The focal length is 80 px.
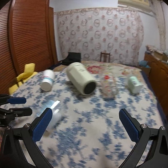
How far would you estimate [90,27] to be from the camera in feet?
5.336

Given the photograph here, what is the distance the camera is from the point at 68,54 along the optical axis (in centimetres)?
134.7

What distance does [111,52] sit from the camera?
1860mm

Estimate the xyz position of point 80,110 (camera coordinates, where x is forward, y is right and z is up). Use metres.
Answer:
(0.238, -0.012, -0.081)

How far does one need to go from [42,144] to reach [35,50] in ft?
3.759

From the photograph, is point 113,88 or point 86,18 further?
point 86,18

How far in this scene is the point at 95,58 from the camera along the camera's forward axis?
2.055 metres

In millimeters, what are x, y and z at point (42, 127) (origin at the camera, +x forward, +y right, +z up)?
(73, -49, -50)

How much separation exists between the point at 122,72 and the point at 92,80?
943mm

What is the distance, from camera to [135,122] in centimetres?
6.8

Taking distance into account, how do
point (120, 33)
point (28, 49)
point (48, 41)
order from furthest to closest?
1. point (120, 33)
2. point (48, 41)
3. point (28, 49)

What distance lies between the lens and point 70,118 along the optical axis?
0.702ft

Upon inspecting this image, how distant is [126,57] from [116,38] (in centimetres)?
55.3

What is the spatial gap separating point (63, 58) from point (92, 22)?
52.71 inches

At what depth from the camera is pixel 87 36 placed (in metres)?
1.789

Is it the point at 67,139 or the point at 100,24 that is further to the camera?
the point at 100,24

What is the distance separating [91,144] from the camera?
145mm
